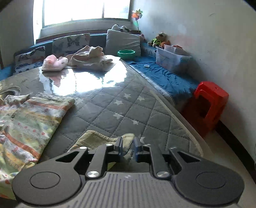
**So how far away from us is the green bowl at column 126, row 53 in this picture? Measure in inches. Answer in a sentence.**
From where the picture was taken, the green bowl at column 126, row 53 is about 59.8in away.

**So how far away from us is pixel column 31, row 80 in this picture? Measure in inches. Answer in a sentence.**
From where the picture was taken, pixel column 31, row 80 is about 15.0in away.

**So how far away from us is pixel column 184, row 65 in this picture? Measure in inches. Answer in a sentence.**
From where the picture was taken, pixel column 184, row 65 is about 50.9in away.

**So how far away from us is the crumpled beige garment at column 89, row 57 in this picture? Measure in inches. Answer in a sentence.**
From where the picture was taken, the crumpled beige garment at column 89, row 57 is about 19.4in away.

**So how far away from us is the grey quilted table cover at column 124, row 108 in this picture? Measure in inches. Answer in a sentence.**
From where the picture was taken, the grey quilted table cover at column 124, row 108 is about 11.1in away.

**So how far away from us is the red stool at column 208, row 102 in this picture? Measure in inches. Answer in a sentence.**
From where the picture was taken, the red stool at column 208, row 102 is about 37.0in away.

